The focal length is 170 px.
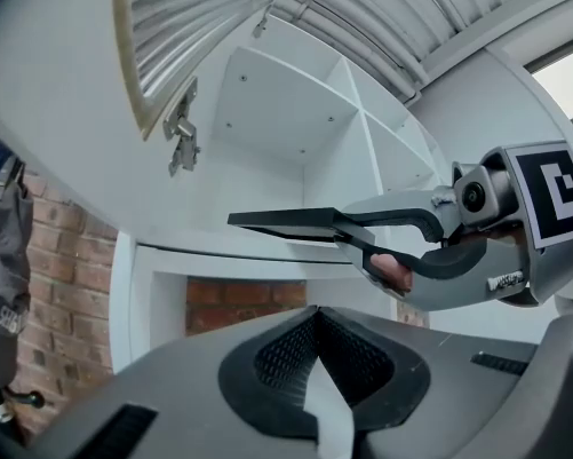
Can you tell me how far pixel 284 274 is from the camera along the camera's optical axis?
0.514 feet

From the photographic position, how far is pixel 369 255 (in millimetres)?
133

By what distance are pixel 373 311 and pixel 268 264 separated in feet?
0.621

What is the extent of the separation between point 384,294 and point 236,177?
16.01 inches

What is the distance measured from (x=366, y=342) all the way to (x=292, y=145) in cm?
47.6

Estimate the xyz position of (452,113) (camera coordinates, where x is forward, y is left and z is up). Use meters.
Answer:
(0.818, -1.261, 0.929)

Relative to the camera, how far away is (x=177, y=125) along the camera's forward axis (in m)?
0.128

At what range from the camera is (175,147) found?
0.144 m

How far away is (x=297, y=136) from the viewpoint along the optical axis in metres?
0.414

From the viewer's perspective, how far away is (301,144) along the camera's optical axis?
0.441 m

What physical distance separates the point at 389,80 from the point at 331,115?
1186mm

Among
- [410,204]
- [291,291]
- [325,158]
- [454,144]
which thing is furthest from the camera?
[454,144]

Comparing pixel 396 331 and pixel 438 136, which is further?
pixel 438 136

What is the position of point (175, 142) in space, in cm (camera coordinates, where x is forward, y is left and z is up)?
(13.9, 10.4, 7.8)

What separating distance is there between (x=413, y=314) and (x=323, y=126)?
0.936 m

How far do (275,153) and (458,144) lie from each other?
135.0cm

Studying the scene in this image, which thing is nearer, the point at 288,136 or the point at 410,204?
the point at 410,204

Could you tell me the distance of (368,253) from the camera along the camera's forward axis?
0.442ft

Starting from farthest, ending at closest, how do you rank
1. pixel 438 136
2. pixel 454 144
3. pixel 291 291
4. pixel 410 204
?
pixel 438 136, pixel 454 144, pixel 291 291, pixel 410 204

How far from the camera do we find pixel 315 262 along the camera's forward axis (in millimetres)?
173

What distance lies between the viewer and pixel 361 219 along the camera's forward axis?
14.1 cm

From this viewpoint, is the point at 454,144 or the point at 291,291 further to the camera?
the point at 454,144

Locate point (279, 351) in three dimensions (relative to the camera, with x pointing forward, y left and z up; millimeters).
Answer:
(74, 5, -58)
